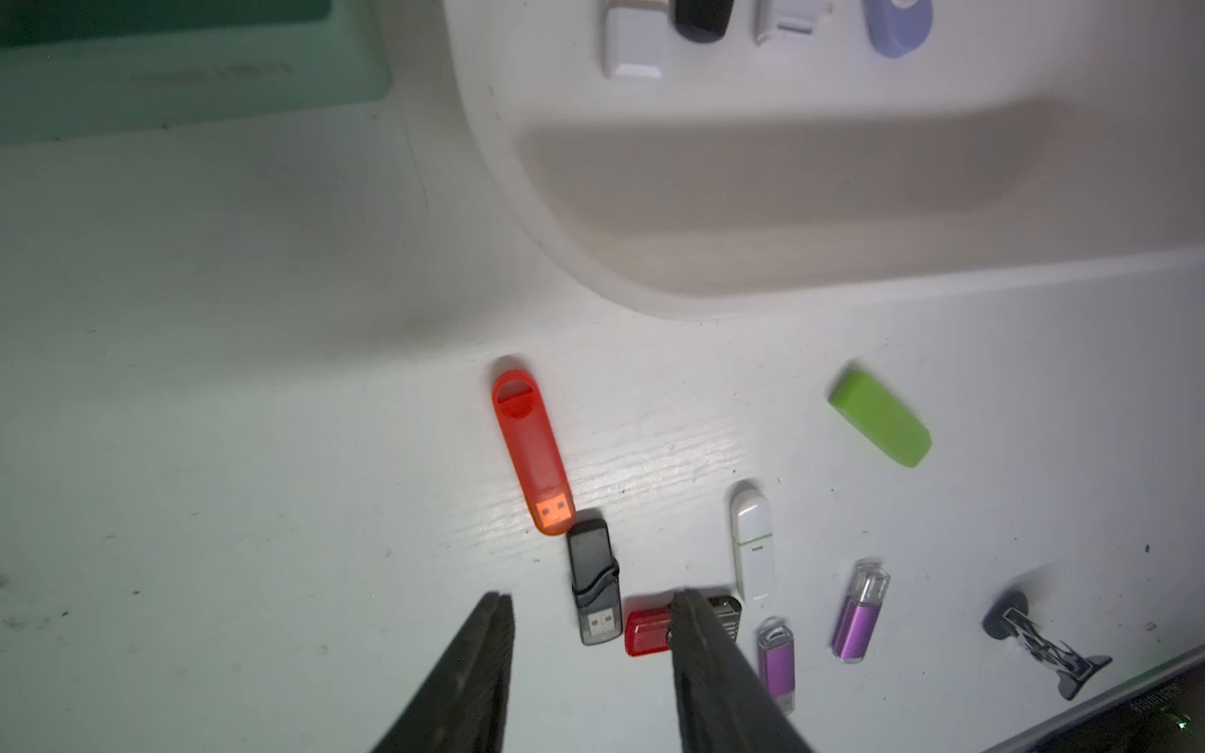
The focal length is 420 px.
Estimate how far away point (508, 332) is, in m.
0.15
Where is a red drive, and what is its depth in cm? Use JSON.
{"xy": [521, 411], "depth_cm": 14.9}
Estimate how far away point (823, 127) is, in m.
0.15
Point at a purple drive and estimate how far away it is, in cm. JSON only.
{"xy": [868, 587], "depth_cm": 21.2}
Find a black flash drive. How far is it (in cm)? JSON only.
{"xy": [592, 560], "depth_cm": 17.2}
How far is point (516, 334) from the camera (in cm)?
14.9
